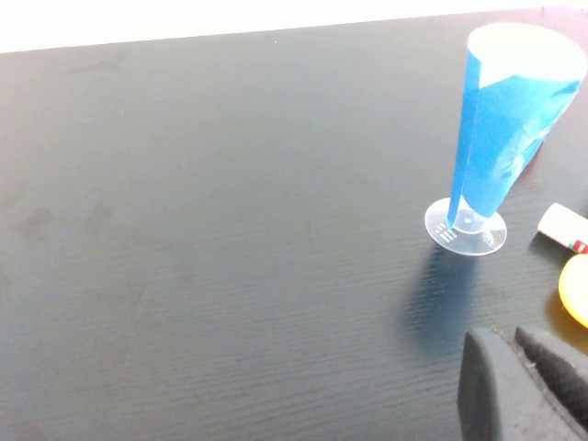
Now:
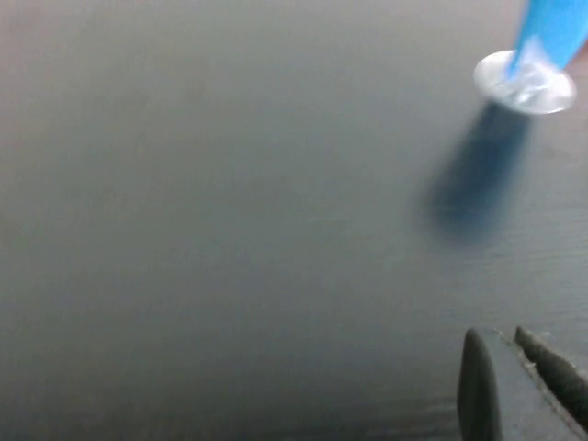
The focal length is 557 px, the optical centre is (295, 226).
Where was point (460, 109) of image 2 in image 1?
[413, 258]
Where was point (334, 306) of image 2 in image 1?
out of view
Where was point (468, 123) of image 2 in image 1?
[420, 271]
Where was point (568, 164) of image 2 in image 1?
[508, 302]
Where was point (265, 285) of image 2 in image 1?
out of view
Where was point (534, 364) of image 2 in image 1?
on the gripper
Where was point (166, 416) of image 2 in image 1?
out of view
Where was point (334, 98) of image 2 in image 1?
[305, 260]
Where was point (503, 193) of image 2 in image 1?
[454, 337]
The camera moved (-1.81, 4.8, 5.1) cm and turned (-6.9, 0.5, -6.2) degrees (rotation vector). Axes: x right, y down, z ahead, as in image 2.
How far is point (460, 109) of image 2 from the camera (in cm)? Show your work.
Match in image 1: (413, 258)
Lens distortion: small
Corrected for the turn = (413, 258) rotated by (6.9, -0.5, 6.2) degrees = (407, 203)
Shift in y = 203 − 109 = 94 px
Pixels from centre = 203 − 226 = -23 px
Depth = (focal length × move down − pixels from centre × move ahead) ÷ shift = (557 × 4.8 − (-23) × 5.1) ÷ 94 = (2673.6 − (-117.3)) ÷ 94 = 2790.9 ÷ 94 = 29.7 cm
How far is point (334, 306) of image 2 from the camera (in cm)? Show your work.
Match in image 1: out of view, so can't triangulate
Estimated depth ≈ 21.6 cm
